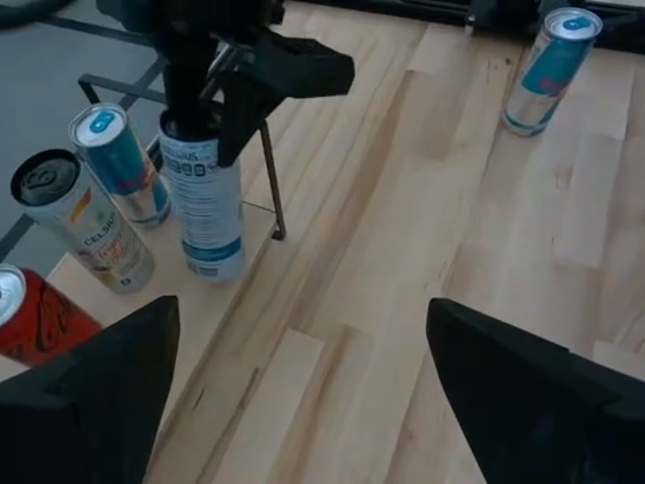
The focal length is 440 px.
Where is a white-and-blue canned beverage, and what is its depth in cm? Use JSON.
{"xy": [571, 27], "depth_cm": 43.5}
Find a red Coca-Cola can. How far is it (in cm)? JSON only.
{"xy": [19, 317], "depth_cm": 31.2}
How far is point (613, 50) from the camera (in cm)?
59.7
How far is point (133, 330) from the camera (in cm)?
8.1
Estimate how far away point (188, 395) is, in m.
0.430
